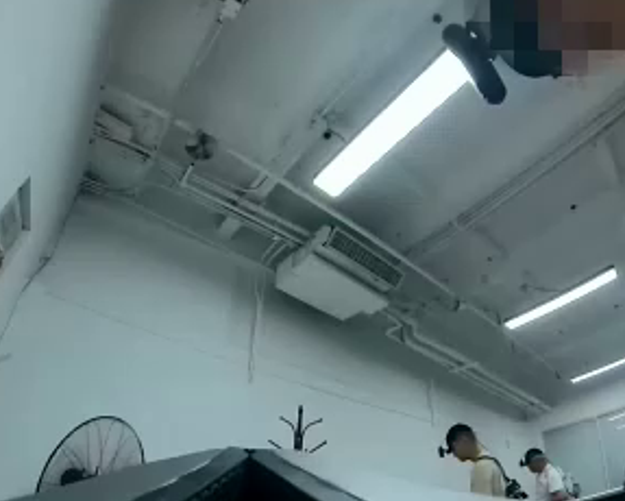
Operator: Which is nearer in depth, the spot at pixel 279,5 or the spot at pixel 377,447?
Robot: the spot at pixel 279,5
